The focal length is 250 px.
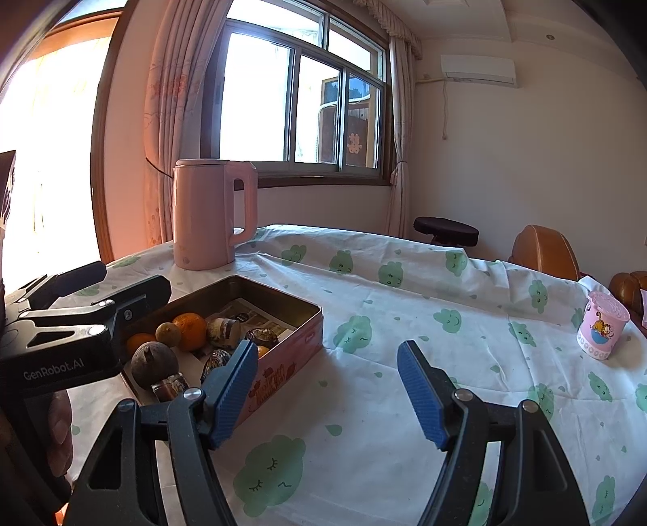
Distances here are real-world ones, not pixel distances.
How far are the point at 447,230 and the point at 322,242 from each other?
5.514 feet

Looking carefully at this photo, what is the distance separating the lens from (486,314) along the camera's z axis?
335 millimetres

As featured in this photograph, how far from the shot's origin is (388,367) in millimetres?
239

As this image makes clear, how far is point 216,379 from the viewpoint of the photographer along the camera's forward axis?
0.084 m

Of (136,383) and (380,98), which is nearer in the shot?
(136,383)

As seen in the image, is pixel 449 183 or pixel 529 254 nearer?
pixel 529 254

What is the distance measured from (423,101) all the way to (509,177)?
116.8cm

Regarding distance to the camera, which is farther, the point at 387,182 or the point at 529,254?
the point at 387,182

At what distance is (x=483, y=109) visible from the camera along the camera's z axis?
5.278 feet

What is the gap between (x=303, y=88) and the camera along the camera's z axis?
1.328 m

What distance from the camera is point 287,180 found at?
1389 mm

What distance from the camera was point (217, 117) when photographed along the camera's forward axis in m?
0.952

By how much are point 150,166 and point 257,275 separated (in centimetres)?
82.6

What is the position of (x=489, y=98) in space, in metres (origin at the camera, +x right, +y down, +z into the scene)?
(1.570, -1.735, 1.514)

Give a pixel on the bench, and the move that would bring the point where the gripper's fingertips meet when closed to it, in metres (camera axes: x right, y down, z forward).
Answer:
(446, 230), offset (0.965, -0.425, 1.676)

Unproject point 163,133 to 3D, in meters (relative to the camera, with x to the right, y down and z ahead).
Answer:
(-0.655, -0.584, 0.711)

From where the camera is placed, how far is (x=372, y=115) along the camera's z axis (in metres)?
1.957

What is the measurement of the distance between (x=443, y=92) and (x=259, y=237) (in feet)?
8.494
